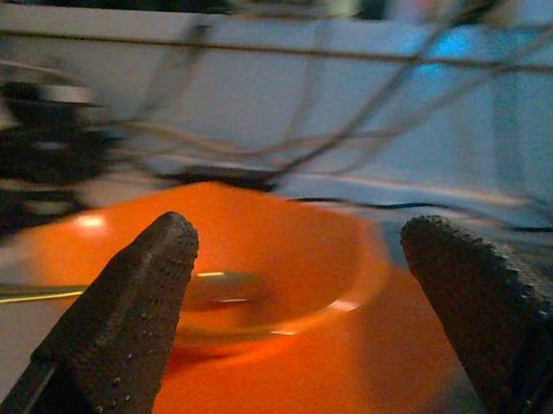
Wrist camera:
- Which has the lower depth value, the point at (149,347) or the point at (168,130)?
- The point at (149,347)
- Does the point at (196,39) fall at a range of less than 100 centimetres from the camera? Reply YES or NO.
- YES
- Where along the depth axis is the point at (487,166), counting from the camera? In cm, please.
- 45.2 centimetres
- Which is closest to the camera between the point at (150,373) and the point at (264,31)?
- The point at (150,373)
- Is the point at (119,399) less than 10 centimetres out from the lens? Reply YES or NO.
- YES
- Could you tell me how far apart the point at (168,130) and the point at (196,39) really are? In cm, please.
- 13.6 centimetres
